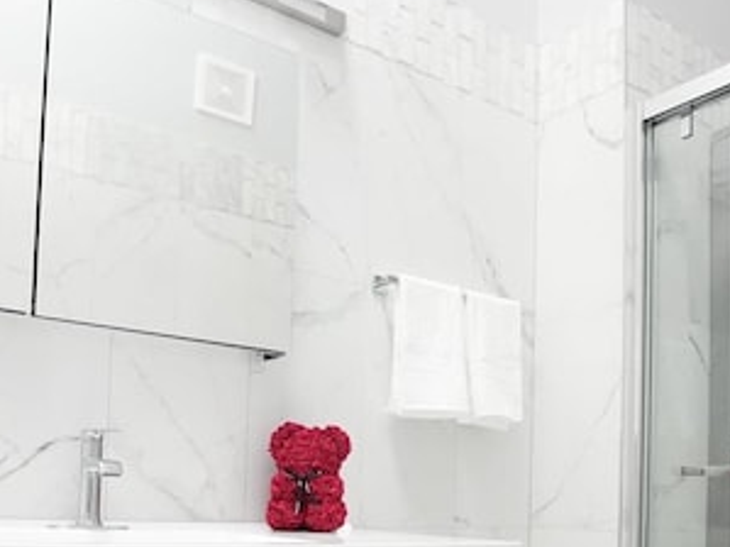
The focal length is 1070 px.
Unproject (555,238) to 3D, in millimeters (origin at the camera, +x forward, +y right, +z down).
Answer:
(2718, 485, -90)

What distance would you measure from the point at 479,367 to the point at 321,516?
1.95ft

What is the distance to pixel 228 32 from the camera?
216cm

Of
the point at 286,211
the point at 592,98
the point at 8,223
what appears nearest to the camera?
the point at 8,223

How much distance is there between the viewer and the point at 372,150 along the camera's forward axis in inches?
95.6

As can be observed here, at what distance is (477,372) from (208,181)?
2.51ft

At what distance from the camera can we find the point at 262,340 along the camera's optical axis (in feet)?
7.00

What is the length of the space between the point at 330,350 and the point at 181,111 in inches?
23.5

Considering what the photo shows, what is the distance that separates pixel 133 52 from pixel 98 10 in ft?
0.31

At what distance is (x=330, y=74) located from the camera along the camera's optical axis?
2.37 meters

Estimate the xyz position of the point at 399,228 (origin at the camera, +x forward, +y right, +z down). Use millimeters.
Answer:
(2452, 78, -103)

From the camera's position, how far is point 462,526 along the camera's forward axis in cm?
248

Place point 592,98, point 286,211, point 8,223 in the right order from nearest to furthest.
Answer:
point 8,223, point 286,211, point 592,98

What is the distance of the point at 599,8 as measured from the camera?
8.92 ft

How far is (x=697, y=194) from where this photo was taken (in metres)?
2.46

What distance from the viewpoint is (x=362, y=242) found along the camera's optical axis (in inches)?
93.8

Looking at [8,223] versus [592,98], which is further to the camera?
[592,98]

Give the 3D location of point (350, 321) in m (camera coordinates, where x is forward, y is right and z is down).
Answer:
(2.33, -0.03, 0.10)

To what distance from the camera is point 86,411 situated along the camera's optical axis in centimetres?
190

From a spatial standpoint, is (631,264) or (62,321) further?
(631,264)

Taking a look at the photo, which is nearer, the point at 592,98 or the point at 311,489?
the point at 311,489

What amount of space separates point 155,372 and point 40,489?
30 cm

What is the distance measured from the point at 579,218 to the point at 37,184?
1.37 m
